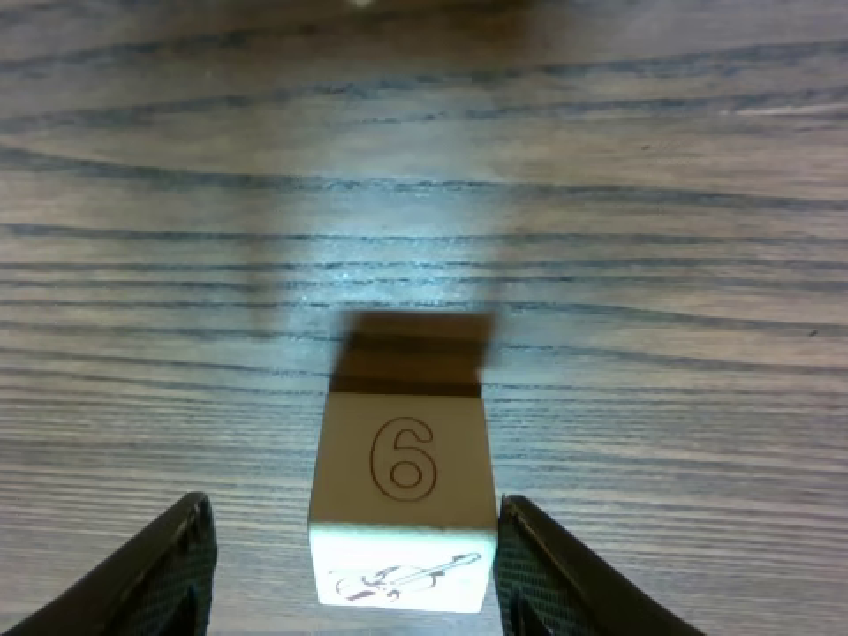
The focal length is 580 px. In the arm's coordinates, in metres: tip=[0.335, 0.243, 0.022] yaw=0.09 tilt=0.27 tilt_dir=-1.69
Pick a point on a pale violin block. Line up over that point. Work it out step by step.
Pale violin block: pixel (401, 502)
Going straight down, the gripper lands at: (350, 526)
Gap right in the image ≈ 0.008 m
Gap up in the image ≈ 0.004 m
Image right, in the arm's axes = (cos(yaw), sin(yaw)) = (cos(0.09), sin(0.09)) = (0.996, 0.090)
Image up, in the arm's axes = (-sin(yaw), cos(yaw)) = (-0.090, 0.996)
Move = gap right · image right + gap up · image up = 0.008 · (0.996, 0.090) + 0.004 · (-0.090, 0.996) = (0.008, 0.005) m
Target = tip + move = (0.335, 0.243) + (0.008, 0.005) = (0.343, 0.248) m
Distance to move = √(0.008² + 0.005²) = 0.009 m
Lined up already (within 0.02 m)? 0.009 < 0.02, so yes
